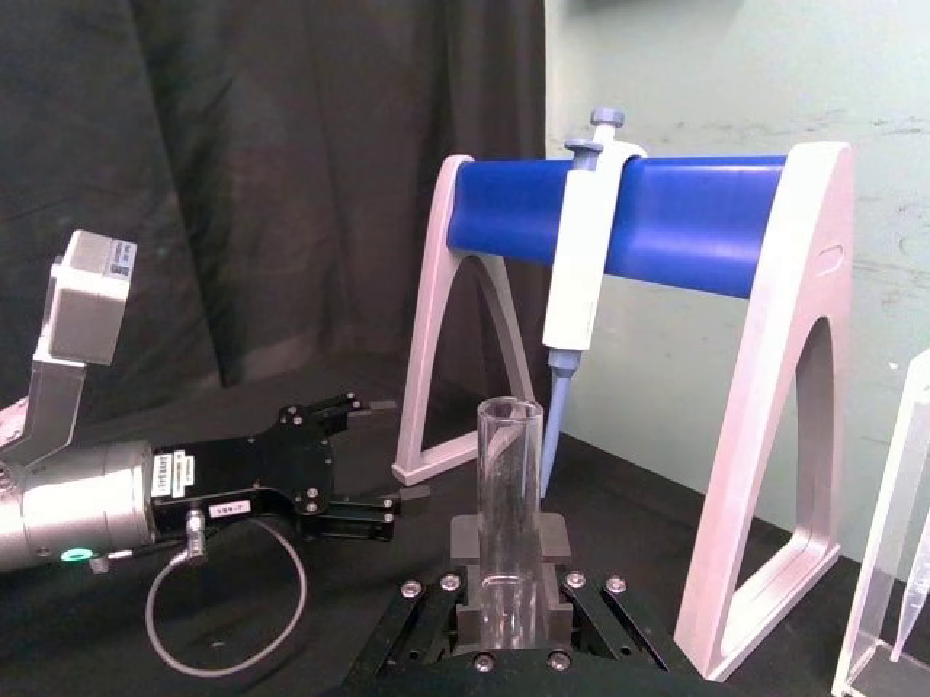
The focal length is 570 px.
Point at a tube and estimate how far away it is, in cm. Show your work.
Location: (499, 562)
Edges: (478, 523), (538, 523)
Apparent size = 538 - 478 = 60 px
True size: about 1.5 cm
Distance = focal length * true size / apparent size = 570 * 1.5 / 60 = 14.2 cm
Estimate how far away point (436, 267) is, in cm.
47.3
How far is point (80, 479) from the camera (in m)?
0.285
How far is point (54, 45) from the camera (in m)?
0.532
